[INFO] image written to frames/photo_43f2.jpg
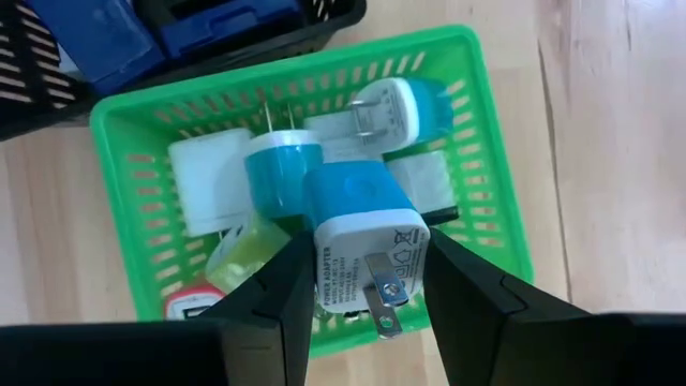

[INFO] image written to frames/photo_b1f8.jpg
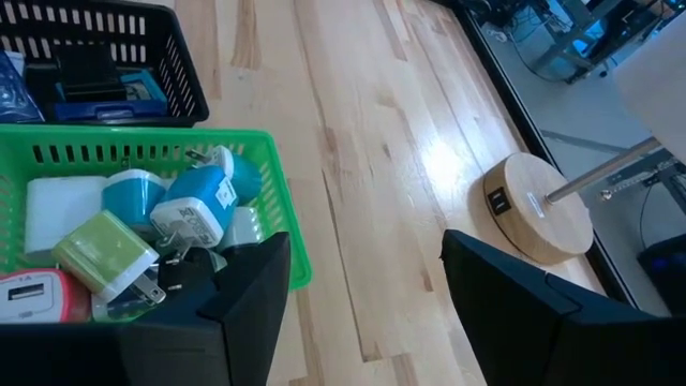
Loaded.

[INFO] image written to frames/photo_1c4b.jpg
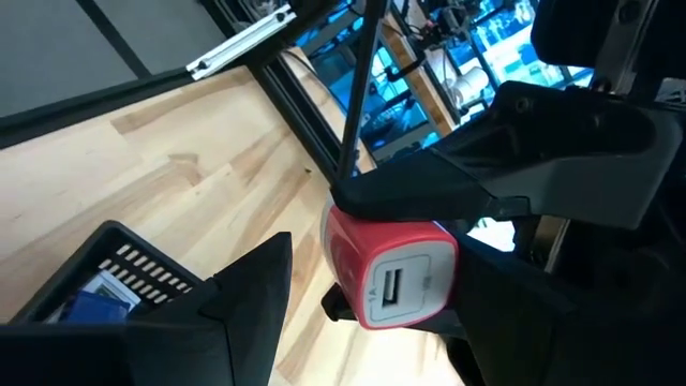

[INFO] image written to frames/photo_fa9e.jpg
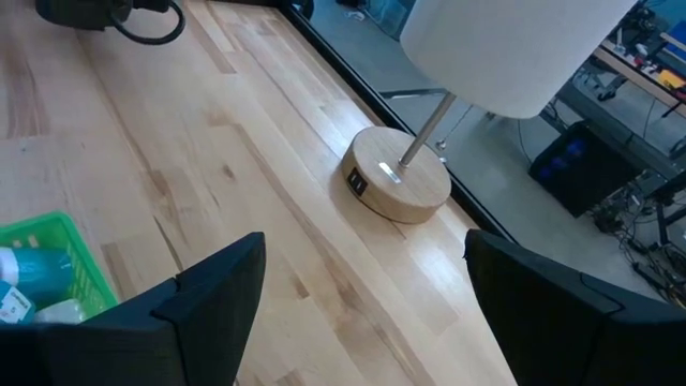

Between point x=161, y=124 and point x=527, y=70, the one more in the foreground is point x=527, y=70.
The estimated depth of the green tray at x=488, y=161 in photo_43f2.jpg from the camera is 0.14 m.
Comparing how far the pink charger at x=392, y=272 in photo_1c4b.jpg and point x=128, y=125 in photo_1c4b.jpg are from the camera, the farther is point x=128, y=125 in photo_1c4b.jpg.
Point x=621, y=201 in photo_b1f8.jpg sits 2.61 m from the camera.
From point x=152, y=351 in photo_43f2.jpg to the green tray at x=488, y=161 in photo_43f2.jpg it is 0.14 m.
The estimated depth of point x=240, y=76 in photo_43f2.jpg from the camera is 0.13 m.
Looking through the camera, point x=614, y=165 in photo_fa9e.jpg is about 2.26 m away.
